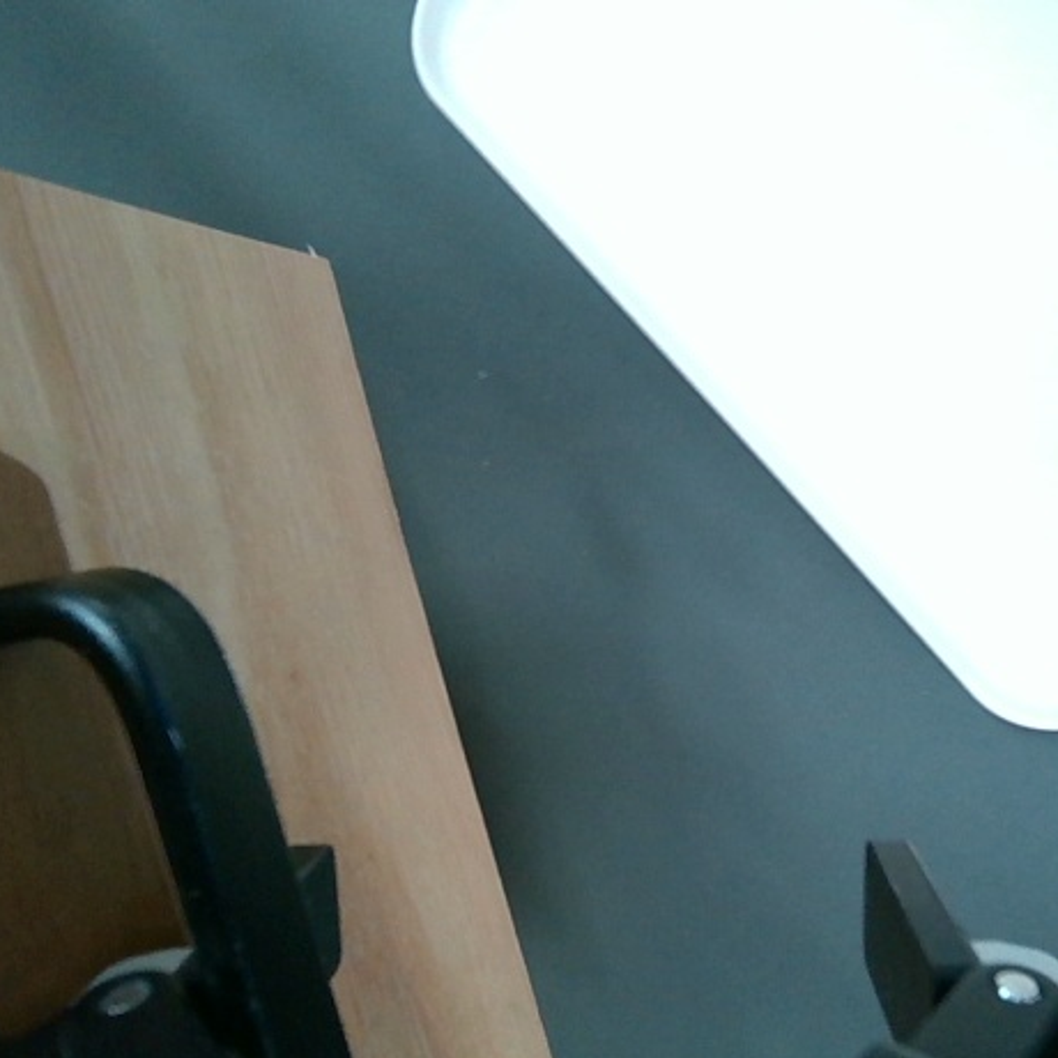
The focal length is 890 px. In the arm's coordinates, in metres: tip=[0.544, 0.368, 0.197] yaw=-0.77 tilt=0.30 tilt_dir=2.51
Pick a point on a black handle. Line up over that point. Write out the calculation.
Black handle: pixel (159, 762)
Spot straight below the gripper: (784, 597)
Gap right in the picture ≈ -0.031 m
Gap up in the picture ≈ 0.039 m (measured parallel to the ground, though from here the point appears below the landing spot)
Picture right, in the arm's axes = (cos(yaw), sin(yaw)) = (cos(-0.77), sin(-0.77)) = (0.718, -0.696)
Picture up, in the arm's axes = (-sin(yaw), cos(yaw)) = (0.696, 0.718)
Move = gap right × picture right + gap up × picture up = -0.031 × (0.718, -0.696) + 0.039 × (0.696, 0.718) = (0.005, 0.050) m
Goal = tip + move = (0.544, 0.368) + (0.005, 0.050) = (0.549, 0.418) m
Distance to move = √(0.005² + 0.050²) = 0.050 m
Lined up before moving (within 0.02 m)? 0.050 ≥ 0.02, so no
